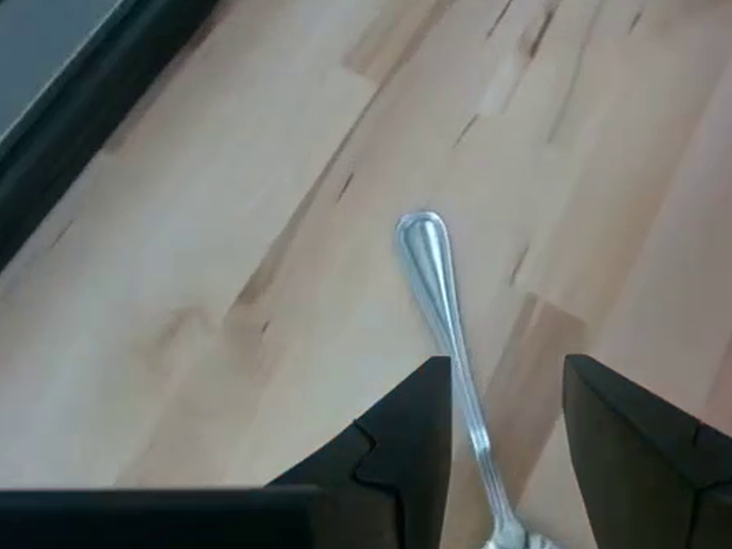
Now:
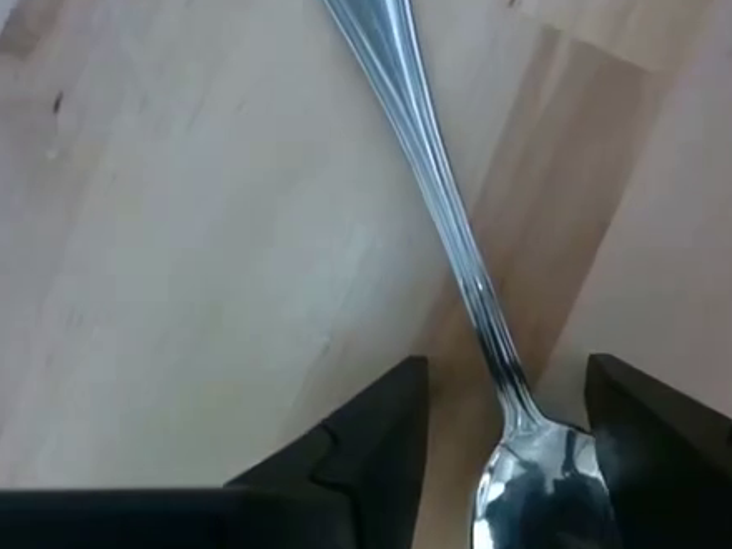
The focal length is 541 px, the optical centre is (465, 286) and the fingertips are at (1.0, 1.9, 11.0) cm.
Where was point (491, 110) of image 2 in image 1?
[496, 339]
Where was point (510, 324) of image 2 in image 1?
[500, 468]
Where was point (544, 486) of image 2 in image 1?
out of view
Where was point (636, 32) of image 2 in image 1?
[580, 299]
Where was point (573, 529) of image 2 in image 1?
out of view
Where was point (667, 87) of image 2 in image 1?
[597, 332]
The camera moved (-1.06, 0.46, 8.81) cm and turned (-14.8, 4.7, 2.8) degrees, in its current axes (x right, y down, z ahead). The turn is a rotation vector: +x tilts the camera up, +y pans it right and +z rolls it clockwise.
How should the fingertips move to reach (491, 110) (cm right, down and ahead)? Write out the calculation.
Match in image 1: (496, 339)
Lens distortion: small
Corrected for the turn = (496, 339) rotated by (14.8, -4.7, -2.8) degrees = (451, 198)
Shift in y = 198 - 110 = 88 px
Pixels from centre = 198 - 286 = -88 px
Depth = (focal length * move down - pixels from centre * move ahead) / shift = (541 * 0.46 - (-88) * 8.81) / 88 = (248.86 - (-775.28)) / 88 = 1024.14 / 88 = 11.6 cm
Right of the camera = (x - centre x) * depth / focal length = (491 - 465) * 11.6 / 541 = 0.6 cm
Down from the camera = (y - centre y) * depth / focal length = (110 - 286) * 11.6 / 541 = -3.8 cm
Offset = (right, down, depth) - fingertips = (0.6, -3.8, 11.6) - (1.0, 1.9, 11.0) = (-0.4, -5.7, 0.6) cm
Is that point where the fingertips would close? no
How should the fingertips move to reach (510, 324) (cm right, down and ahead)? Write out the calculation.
Match in image 1: (500, 468)
Lens distortion: small
Corrected for the turn = (500, 468) rotated by (14.8, -4.7, -2.8) degrees = (460, 321)
Shift in x = 460 - 510 = -50 px
Pixels from centre = 460 - 465 = -5 px
Depth = (focal length * move right - pixels from centre * move ahead) / shift = (541 * (-1.06) - (-5) * 8.81) / (-50) = (-573.46 - (-44.05)) / (-50) = -529.41 / (-50) = 10.6 cm
Right of the camera = (x - centre x) * depth / focal length = (510 - 465) * 10.6 / 541 = 0.9 cm
Down from the camera = (y - centre y) * depth / focal length = (324 - 286) * 10.6 / 541 = 0.7 cm
Offset = (right, down, depth) - fingertips = (0.9, 0.7, 10.6) - (1.0, 1.9, 11.0) = (-0.1, -1.2, -0.4) cm
Is that point where the fingertips would close? maybe
